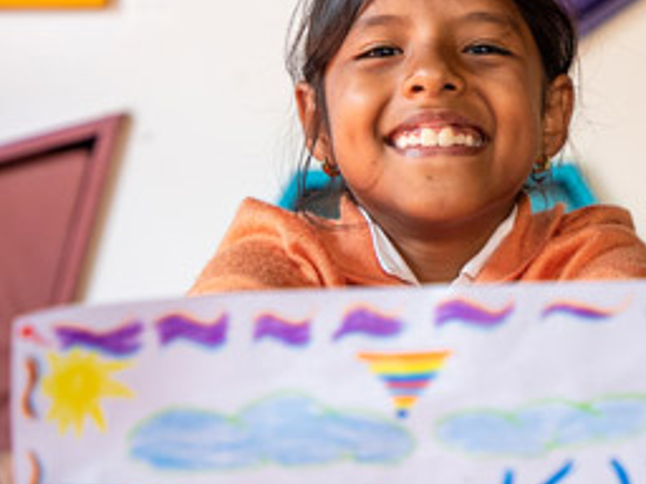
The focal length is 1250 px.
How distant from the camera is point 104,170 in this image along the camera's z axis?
4.74 feet

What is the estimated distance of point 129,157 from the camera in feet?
4.80

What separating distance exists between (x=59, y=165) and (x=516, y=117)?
816 mm

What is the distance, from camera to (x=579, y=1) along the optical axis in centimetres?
139

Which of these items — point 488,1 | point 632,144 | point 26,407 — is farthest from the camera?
point 632,144

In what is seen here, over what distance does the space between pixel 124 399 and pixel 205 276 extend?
246 millimetres

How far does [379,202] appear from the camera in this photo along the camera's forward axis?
2.59 feet

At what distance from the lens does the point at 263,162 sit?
1433 mm

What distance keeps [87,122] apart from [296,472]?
0.97m

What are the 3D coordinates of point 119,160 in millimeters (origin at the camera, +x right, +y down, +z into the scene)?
(-233, -95, 1462)

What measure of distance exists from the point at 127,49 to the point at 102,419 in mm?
979

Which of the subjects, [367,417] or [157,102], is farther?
[157,102]

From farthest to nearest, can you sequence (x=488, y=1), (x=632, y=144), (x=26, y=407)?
(x=632, y=144), (x=488, y=1), (x=26, y=407)

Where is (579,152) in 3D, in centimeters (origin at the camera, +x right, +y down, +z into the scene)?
(29, -10, 140)

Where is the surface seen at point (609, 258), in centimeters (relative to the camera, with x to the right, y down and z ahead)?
(17, 1, 75)

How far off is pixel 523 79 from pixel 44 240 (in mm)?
824

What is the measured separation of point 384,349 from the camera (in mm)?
550

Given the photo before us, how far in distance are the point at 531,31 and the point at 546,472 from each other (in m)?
0.37

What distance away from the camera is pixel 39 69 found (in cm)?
147

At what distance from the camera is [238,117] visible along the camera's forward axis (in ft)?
4.75

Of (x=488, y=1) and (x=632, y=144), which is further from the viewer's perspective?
(x=632, y=144)

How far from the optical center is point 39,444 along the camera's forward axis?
21.1 inches

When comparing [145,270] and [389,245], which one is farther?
[145,270]
